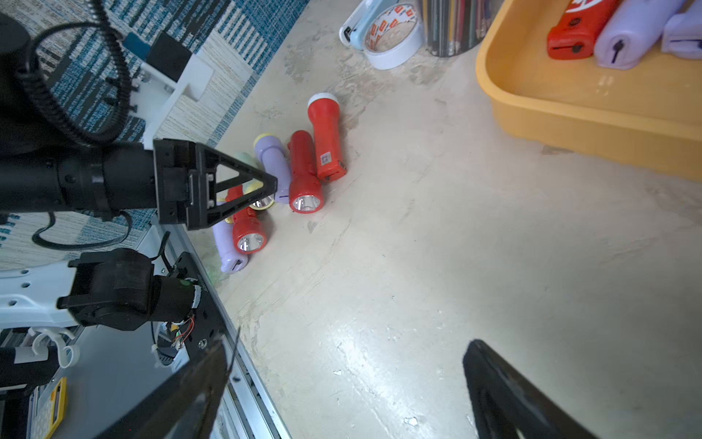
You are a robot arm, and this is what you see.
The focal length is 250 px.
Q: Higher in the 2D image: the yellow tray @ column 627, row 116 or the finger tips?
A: In the 2D image, the yellow tray @ column 627, row 116 appears higher than the finger tips.
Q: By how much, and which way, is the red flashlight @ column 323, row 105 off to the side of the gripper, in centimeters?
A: Lining my fingers up with the red flashlight @ column 323, row 105 takes a sideways move of 4 centimeters to the left.
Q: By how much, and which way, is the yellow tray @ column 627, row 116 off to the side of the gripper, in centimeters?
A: Lining my fingers up with the yellow tray @ column 627, row 116 takes a sideways move of 17 centimeters to the right.
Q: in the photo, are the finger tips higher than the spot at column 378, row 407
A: Yes.
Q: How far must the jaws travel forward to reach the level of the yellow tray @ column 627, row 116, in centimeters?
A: The along-axis distance from the fingertips to the yellow tray @ column 627, row 116 works out to 10 centimeters.
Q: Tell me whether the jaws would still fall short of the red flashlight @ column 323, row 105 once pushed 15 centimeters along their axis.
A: Yes.
